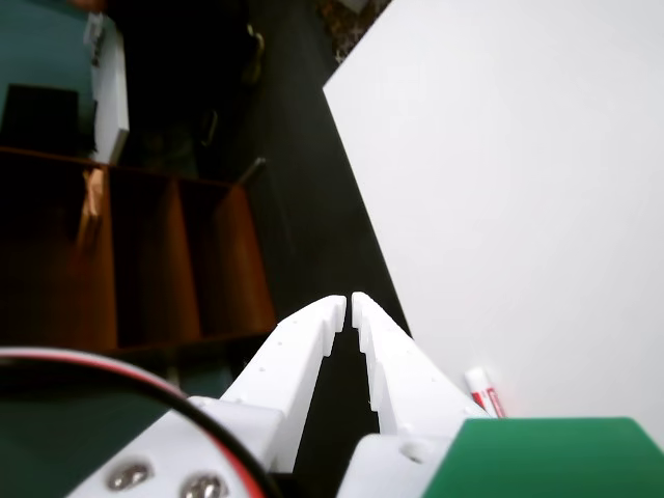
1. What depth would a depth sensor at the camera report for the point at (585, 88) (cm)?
28.5 centimeters
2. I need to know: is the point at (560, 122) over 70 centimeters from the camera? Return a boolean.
false
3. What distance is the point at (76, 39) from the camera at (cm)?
223.5 centimeters
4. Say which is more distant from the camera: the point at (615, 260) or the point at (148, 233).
the point at (148, 233)
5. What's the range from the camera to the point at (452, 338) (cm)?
36.3 centimeters
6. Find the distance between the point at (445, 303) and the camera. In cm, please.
37.1 centimeters
